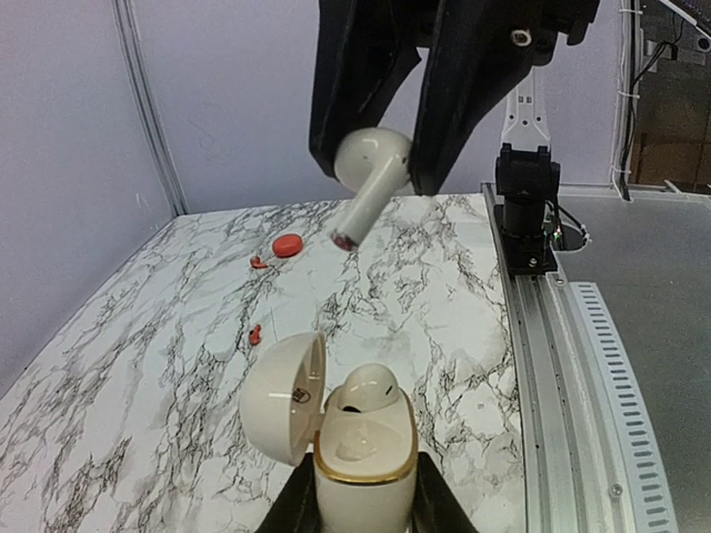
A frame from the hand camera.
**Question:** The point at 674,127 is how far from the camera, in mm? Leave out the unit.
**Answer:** 1758

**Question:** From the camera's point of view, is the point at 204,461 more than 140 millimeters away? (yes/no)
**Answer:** yes

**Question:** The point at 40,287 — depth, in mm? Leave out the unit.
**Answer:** 498

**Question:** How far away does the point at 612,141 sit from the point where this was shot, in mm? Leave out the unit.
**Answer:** 591

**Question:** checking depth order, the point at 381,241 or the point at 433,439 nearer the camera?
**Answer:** point at 433,439

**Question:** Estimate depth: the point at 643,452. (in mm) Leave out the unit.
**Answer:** 231

